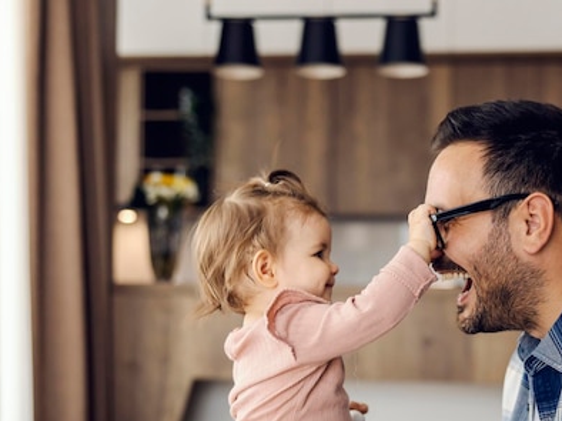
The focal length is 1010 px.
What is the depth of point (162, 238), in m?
3.98
